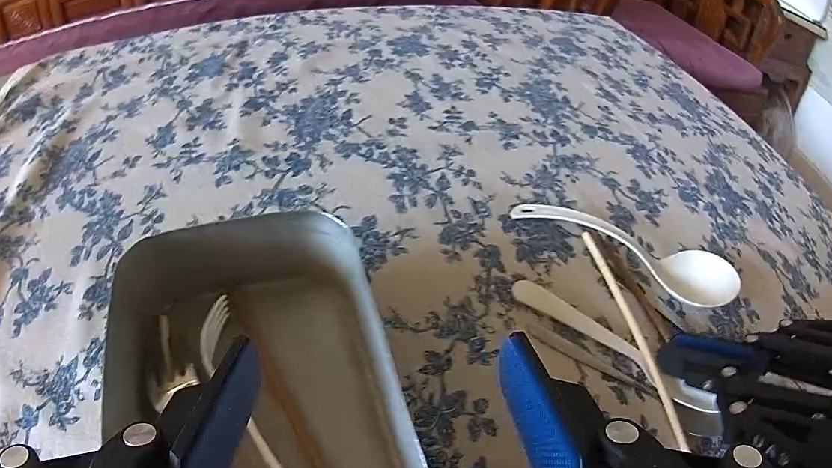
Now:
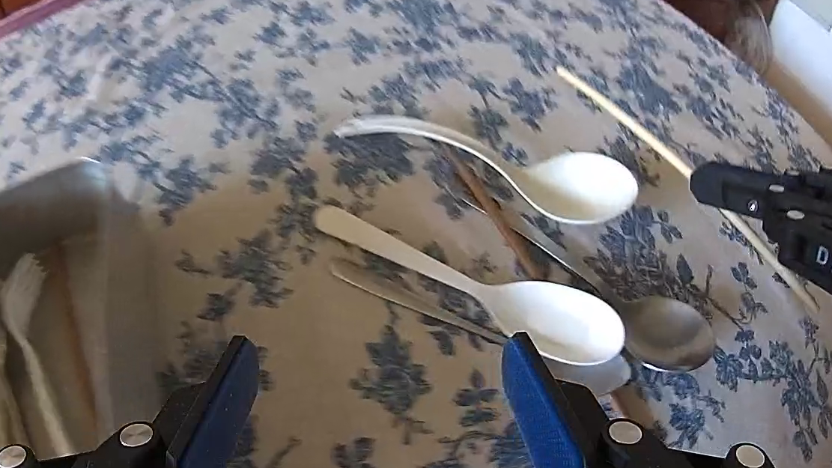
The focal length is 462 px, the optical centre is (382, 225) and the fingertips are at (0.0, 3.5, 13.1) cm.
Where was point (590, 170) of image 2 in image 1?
[706, 265]
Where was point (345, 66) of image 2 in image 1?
[497, 149]
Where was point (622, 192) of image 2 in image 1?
[730, 283]
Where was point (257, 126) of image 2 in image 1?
[433, 196]
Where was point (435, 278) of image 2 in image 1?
[607, 344]
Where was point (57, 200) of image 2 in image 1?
[264, 245]
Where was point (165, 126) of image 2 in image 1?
[333, 180]
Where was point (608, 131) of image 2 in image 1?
[704, 230]
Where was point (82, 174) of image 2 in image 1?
[302, 226]
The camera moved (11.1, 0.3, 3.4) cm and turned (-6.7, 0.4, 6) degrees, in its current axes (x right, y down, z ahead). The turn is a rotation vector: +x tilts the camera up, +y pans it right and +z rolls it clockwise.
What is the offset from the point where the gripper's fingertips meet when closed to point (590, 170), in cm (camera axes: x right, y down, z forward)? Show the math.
Match in image 1: (706, 265)
Lens distortion: too large to triangulate
Depth by eye ≈ 23.3 cm
Right of the camera ≈ 11.4 cm
Down from the camera ≈ -3.0 cm
From the fingertips = (right, down, depth) - fingertips = (11.4, -3.0, 23.3) - (0.0, 3.5, 13.1) = (11.4, -6.5, 10.2) cm
Between the fingers? no
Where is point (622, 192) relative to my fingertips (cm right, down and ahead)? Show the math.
Match in image 1: (730, 283)
Lens distortion: too large to triangulate
Depth by eye ≈ 21.4 cm
Right of the camera ≈ 12.4 cm
Down from the camera ≈ -1.7 cm
From the fingertips = (right, down, depth) - fingertips = (12.4, -1.7, 21.4) - (0.0, 3.5, 13.1) = (12.4, -5.2, 8.3) cm
Between the fingers? no
